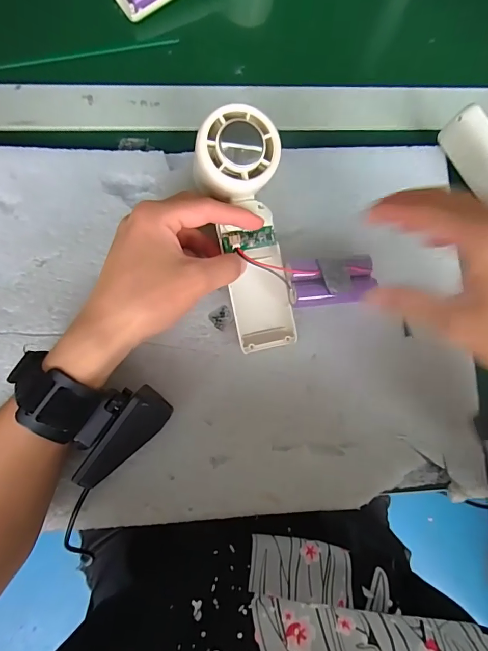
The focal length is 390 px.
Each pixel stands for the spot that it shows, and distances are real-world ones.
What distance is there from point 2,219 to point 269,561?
0.33 metres

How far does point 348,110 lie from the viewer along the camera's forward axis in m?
0.34

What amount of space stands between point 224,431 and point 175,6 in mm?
378

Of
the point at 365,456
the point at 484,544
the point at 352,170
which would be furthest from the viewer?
the point at 484,544

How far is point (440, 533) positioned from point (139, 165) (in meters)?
1.11

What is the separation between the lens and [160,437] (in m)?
0.28

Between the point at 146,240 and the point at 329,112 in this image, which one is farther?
the point at 329,112

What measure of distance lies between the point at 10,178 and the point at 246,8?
0.29m

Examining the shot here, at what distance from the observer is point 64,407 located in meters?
0.22

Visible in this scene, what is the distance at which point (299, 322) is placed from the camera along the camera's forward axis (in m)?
0.30

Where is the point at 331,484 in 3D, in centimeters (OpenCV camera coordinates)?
(6.4, 11.5, 28.6)

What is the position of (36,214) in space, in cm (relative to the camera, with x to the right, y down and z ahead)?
(-15.9, -8.5, 30.2)

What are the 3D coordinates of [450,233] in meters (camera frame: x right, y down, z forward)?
(0.112, -0.050, 0.213)

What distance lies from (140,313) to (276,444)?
141mm

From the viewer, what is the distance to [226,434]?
0.944 ft

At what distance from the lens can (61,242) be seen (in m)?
0.30

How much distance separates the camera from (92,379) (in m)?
0.23

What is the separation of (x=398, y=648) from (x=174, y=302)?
8.59 inches

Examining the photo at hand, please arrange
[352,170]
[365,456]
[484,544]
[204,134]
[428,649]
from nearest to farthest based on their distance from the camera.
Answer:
[428,649]
[204,134]
[365,456]
[352,170]
[484,544]

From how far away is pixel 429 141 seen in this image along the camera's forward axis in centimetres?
32.7

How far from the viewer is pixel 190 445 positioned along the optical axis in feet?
0.93

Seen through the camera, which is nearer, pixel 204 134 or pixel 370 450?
pixel 204 134
